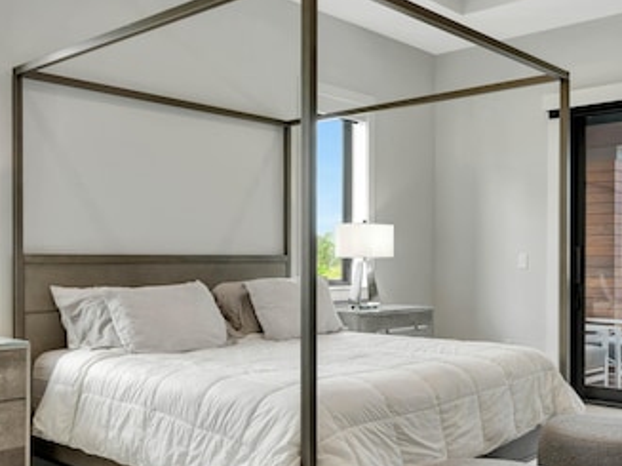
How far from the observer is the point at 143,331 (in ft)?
11.2

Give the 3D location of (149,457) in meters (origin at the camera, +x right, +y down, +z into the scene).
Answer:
(-0.59, 0.82, 2.71)

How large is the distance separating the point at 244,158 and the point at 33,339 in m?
1.77

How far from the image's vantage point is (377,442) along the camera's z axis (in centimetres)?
249

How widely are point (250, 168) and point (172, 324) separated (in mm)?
1537

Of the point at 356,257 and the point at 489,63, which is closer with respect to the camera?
the point at 356,257

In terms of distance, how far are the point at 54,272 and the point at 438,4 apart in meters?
3.06

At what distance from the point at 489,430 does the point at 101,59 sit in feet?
8.89

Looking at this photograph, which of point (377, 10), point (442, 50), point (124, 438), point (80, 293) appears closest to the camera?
point (124, 438)

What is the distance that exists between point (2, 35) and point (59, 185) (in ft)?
2.48

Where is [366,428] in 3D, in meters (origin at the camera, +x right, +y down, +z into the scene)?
(0.19, 0.66, 2.48)

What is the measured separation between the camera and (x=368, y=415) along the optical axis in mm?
2508

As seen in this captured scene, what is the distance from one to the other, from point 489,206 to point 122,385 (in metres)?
3.77

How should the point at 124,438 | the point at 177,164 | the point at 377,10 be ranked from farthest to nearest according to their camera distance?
the point at 377,10, the point at 177,164, the point at 124,438

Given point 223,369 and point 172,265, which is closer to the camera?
point 223,369

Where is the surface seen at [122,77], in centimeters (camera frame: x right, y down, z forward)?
(-102, -85, 411)

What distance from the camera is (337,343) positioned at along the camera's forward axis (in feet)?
12.5

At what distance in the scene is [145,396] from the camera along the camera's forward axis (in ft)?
9.28

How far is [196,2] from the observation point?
2.61m

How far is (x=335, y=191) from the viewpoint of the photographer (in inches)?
220

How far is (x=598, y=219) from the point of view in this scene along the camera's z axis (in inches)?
211

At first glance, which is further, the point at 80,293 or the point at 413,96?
the point at 413,96

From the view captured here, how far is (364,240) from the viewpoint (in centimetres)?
496
